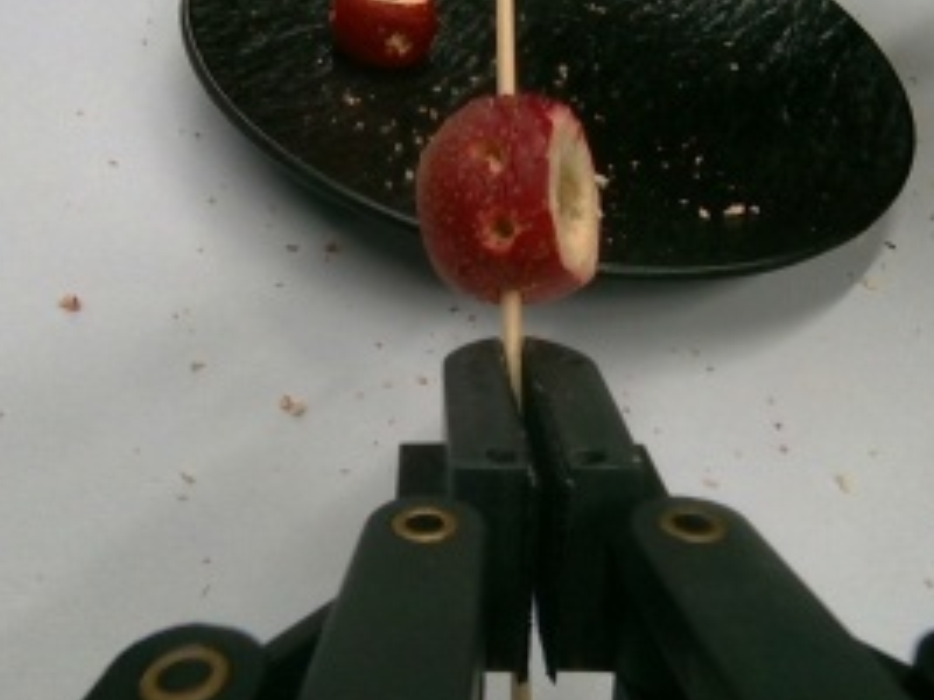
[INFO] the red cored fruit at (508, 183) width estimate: 2.2 cm
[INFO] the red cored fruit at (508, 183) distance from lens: 8.7 cm
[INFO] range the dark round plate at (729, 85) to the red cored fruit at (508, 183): 17.7 cm
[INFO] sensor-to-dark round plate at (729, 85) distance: 23.1 cm
